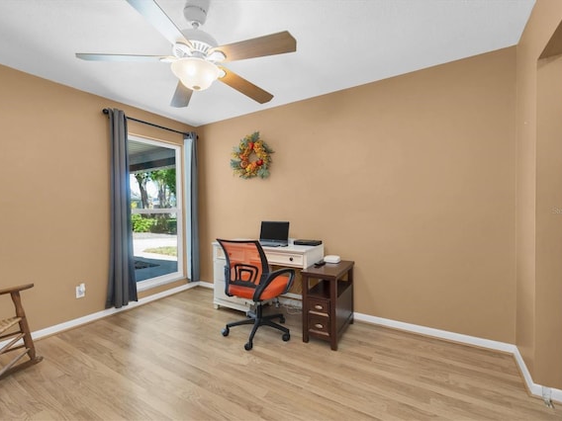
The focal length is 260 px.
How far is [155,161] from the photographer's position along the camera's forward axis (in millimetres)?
3690

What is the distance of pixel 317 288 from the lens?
2.58 metres

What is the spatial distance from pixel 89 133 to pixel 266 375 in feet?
9.85

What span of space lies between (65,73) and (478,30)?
3491 mm

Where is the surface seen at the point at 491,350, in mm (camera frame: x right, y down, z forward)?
(1746, 1168, 2221)

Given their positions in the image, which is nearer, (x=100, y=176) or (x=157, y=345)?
(x=157, y=345)

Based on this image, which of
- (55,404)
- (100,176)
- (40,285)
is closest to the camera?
(55,404)

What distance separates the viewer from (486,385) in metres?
1.81

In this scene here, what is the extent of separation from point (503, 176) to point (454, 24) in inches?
48.7

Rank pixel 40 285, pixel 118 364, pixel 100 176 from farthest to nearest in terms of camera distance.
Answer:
pixel 100 176, pixel 40 285, pixel 118 364

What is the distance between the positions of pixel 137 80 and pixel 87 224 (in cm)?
163

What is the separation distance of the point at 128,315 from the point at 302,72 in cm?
324

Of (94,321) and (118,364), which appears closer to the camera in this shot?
(118,364)

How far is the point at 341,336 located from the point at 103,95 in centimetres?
362

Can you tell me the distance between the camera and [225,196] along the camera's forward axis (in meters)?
3.76

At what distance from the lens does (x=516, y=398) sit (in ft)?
5.56

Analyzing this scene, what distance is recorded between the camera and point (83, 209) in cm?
271

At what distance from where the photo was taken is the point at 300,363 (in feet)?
6.73

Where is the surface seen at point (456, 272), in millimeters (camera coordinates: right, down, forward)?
(1552, 549, 2352)

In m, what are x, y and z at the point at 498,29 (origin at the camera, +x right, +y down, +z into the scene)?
(1.57, -1.32, 1.93)

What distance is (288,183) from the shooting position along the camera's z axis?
3.21m

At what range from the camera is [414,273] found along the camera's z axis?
2520mm

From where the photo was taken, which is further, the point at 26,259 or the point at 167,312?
the point at 167,312
